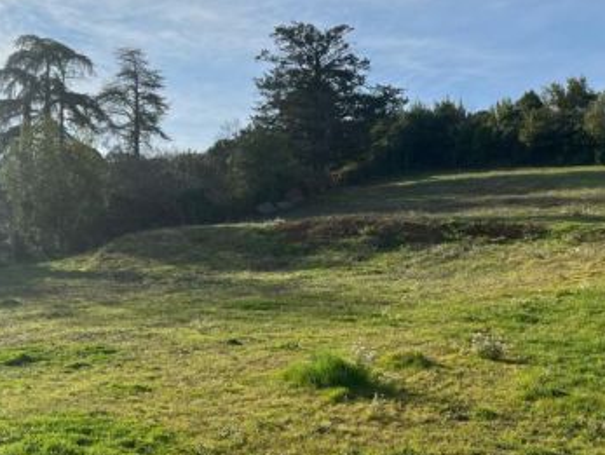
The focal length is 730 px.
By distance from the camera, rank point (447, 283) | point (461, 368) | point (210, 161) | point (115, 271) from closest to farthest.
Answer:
point (461, 368), point (447, 283), point (115, 271), point (210, 161)

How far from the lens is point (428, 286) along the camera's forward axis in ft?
60.5

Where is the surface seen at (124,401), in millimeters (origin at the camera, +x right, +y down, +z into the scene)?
(-2162, 2121, 8632)

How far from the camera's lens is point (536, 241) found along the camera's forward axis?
74.8ft

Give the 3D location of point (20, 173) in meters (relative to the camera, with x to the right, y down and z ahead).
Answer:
(-12.23, -2.36, 30.90)

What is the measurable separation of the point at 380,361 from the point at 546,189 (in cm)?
2661

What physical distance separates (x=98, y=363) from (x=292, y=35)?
41.2 m

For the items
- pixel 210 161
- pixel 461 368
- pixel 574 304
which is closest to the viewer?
pixel 461 368

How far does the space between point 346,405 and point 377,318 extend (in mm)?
6251

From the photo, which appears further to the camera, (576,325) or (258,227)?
(258,227)

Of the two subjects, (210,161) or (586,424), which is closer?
(586,424)

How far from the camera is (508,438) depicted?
711 centimetres

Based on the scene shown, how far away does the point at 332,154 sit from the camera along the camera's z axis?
162ft

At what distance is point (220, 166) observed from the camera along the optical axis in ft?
142

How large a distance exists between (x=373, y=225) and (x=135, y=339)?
48.2 ft

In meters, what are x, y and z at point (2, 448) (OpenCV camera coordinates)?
(-2.86, 2.11, 6.63)

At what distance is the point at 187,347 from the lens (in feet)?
39.7

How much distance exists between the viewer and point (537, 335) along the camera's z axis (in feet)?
37.2

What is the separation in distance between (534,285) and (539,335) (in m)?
6.08

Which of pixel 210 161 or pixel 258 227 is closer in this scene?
pixel 258 227

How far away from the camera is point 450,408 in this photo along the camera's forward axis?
8048 mm

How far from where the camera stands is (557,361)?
9.68 m

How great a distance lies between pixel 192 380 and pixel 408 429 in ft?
11.3
